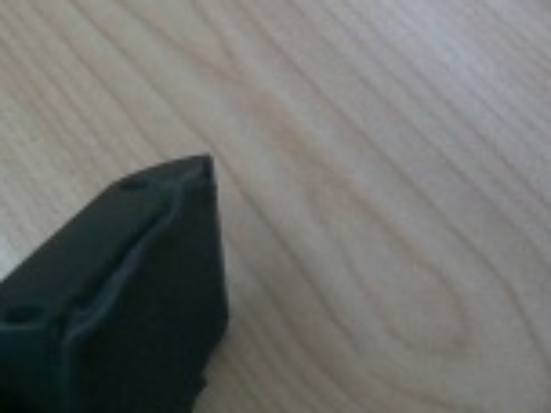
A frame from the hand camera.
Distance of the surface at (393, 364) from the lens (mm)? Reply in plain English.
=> Relative to the camera, the surface at (393, 364) sits at a depth of 101 millimeters.
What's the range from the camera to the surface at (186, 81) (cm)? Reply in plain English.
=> From the lens, the surface at (186, 81) is about 12 centimeters away.
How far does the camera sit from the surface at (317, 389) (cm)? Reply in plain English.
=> Looking through the camera, the surface at (317, 389) is about 10 centimeters away.
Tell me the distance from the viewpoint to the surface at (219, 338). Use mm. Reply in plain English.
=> Looking through the camera, the surface at (219, 338) is about 106 millimeters away.
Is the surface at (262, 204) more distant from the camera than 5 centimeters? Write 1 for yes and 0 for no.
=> 1
